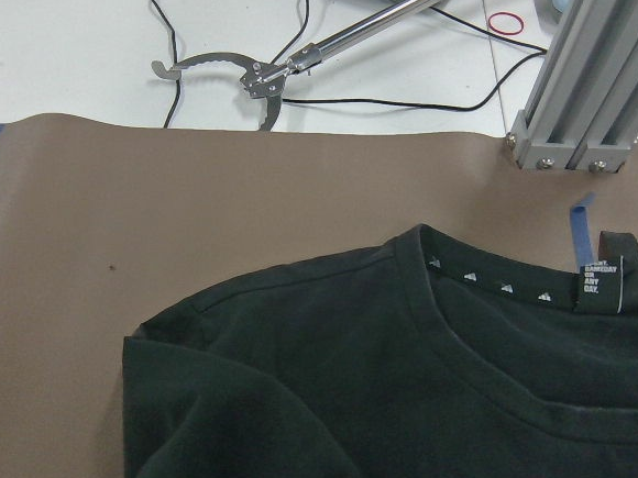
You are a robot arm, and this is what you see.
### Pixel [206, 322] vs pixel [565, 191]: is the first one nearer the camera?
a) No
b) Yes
b

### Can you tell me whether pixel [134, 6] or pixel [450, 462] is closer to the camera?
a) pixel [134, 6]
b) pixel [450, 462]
b

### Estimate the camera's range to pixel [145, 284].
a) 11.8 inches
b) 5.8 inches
a

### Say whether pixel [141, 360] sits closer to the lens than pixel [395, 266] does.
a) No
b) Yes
b

